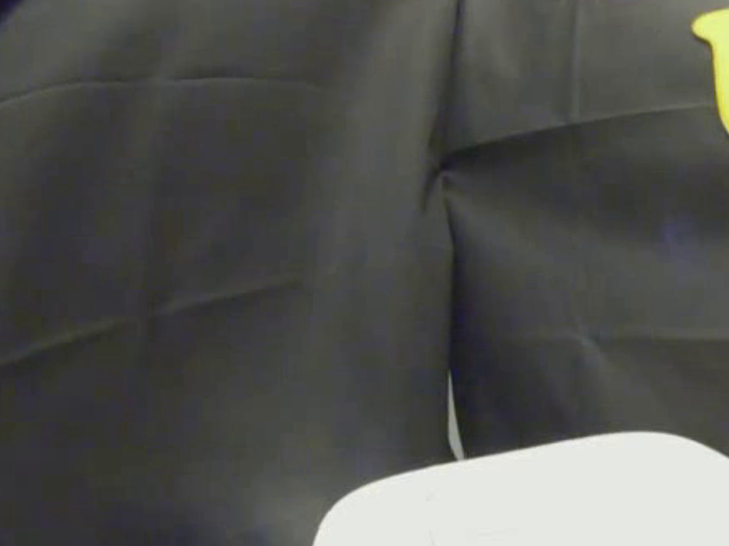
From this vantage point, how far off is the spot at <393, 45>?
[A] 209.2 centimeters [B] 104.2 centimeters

B

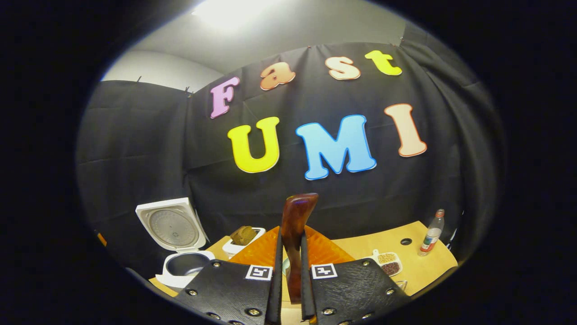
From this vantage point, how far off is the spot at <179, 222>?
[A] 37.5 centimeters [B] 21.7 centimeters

A

